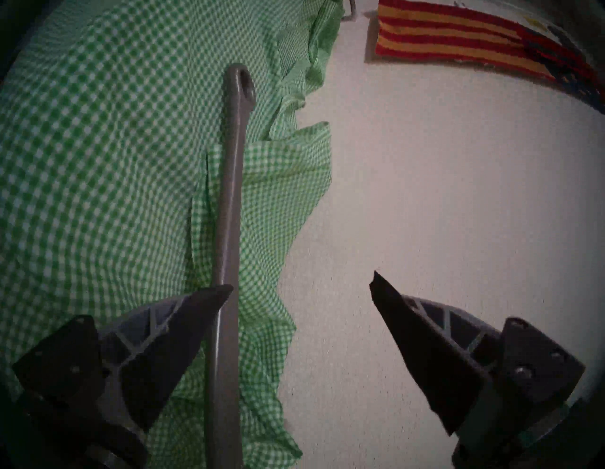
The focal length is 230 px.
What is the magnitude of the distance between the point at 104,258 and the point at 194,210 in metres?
0.075

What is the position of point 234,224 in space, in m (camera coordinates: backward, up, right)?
(-0.144, 0.003, -0.041)

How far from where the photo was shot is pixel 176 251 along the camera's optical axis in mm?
151

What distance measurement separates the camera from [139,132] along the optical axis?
0.365 feet

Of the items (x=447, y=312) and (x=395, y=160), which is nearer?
(x=447, y=312)

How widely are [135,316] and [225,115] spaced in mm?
172

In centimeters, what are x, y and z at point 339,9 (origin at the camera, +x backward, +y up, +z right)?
(-40.3, 45.8, 8.3)

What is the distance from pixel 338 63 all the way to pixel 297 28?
0.204 meters

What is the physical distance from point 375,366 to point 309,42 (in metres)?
0.588

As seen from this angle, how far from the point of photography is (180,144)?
13.9cm

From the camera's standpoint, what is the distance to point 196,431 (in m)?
0.130

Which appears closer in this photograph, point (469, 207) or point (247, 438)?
point (247, 438)

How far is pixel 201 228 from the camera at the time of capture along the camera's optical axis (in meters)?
0.165

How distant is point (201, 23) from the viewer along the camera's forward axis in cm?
13.7

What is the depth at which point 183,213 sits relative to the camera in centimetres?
15.9

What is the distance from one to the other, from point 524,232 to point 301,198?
32.5 cm

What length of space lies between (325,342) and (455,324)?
24.8cm

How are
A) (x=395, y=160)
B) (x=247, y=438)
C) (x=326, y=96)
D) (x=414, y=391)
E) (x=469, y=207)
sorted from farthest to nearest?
1. (x=326, y=96)
2. (x=395, y=160)
3. (x=469, y=207)
4. (x=414, y=391)
5. (x=247, y=438)

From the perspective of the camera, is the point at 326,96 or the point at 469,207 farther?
the point at 326,96

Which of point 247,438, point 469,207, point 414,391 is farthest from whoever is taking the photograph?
point 469,207

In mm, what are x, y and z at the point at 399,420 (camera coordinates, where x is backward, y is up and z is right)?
(-234, -227, 119)

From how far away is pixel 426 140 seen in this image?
0.374m

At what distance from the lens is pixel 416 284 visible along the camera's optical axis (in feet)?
0.956
